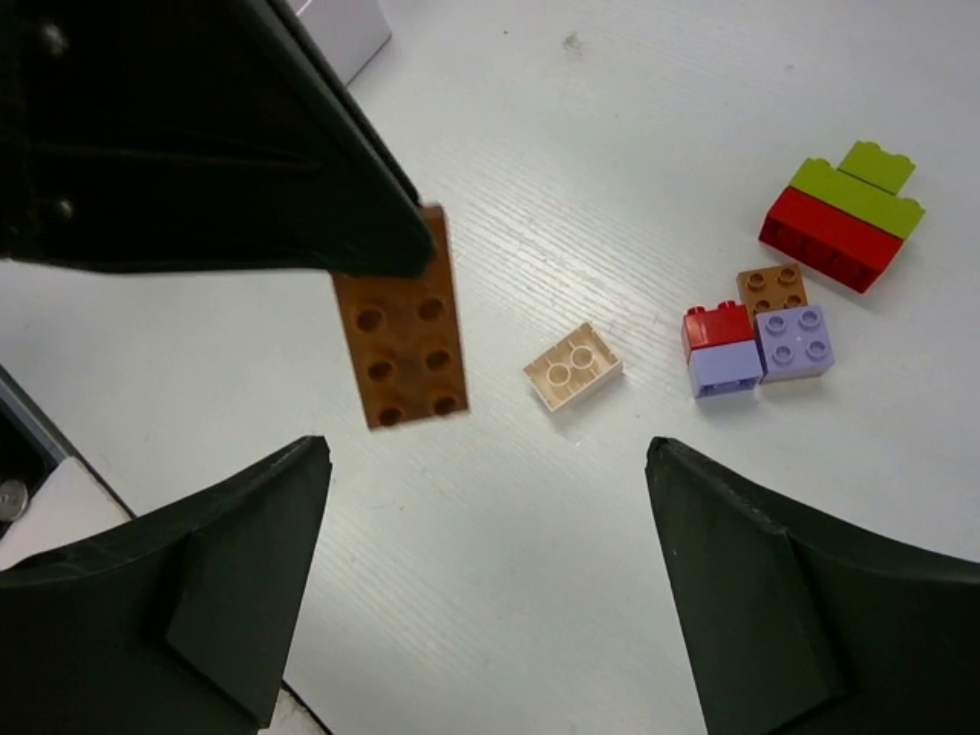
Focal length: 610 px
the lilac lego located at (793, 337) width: 3.3cm
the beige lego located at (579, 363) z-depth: 33.5cm
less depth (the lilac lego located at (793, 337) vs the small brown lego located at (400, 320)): The small brown lego
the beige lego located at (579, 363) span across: 4.6cm
